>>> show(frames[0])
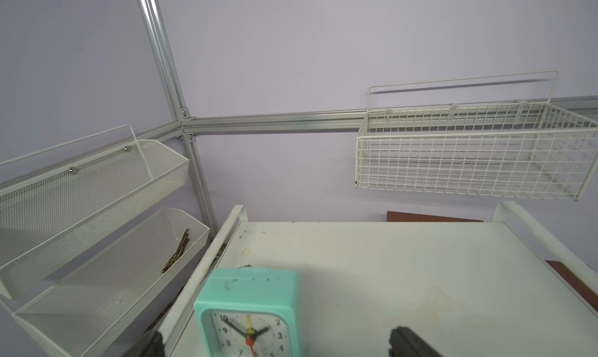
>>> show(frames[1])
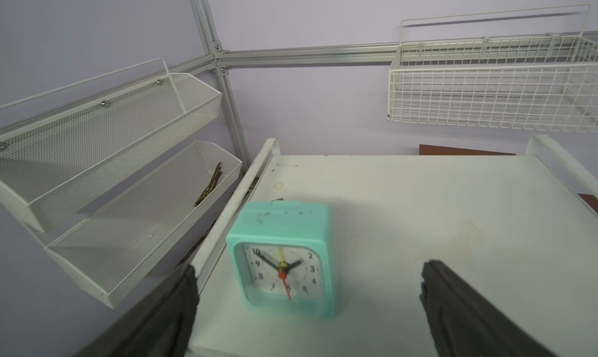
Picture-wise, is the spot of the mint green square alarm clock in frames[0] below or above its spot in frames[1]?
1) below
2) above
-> 1
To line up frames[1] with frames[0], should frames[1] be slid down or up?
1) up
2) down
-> 2
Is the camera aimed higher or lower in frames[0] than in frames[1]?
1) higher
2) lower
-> 1
